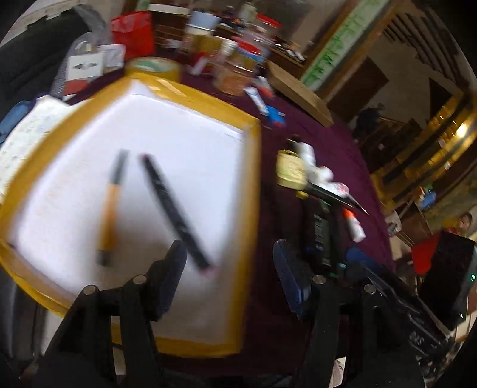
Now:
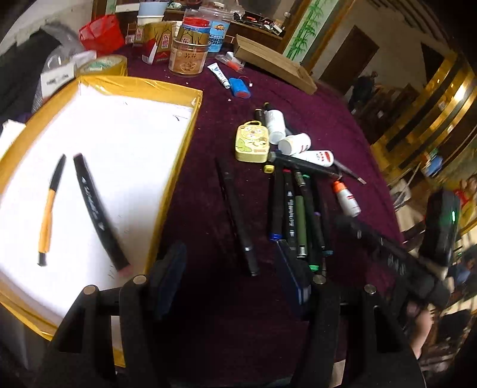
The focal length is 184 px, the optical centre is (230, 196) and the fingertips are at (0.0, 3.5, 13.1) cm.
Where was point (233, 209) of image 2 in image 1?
[275, 226]
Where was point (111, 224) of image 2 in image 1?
[192, 228]
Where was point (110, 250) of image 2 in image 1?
[193, 253]
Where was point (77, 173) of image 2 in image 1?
[147, 173]
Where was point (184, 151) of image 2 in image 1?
[248, 172]
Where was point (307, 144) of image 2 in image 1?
[328, 176]
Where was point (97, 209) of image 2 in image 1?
[176, 211]
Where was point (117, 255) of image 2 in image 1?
[201, 257]
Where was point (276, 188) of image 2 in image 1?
[307, 212]
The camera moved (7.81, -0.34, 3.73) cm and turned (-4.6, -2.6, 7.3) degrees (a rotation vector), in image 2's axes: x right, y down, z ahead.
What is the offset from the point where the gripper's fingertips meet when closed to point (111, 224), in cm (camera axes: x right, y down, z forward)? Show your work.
Match in image 1: (192, 228)
Lens distortion: too large to triangulate
Depth by eye ≈ 14.2 cm
Right of the camera ≈ -10.9 cm
Down from the camera ≈ 2.6 cm
From the fingertips = (right, down, depth) − fingertips = (-10.9, 2.6, 14.2) − (0.0, 3.5, 13.1) = (-10.9, -0.9, 1.1) cm
Between the fingers? no
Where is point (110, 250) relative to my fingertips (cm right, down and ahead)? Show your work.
Match in image 1: (193, 253)
Lens distortion: too large to triangulate
Depth by eye ≈ 12.6 cm
Right of the camera ≈ -10.1 cm
Down from the camera ≈ 4.5 cm
From the fingertips = (right, down, depth) − fingertips = (-10.1, 4.5, 12.6) − (0.0, 3.5, 13.1) = (-10.1, 1.0, -0.5) cm
Between the fingers? no
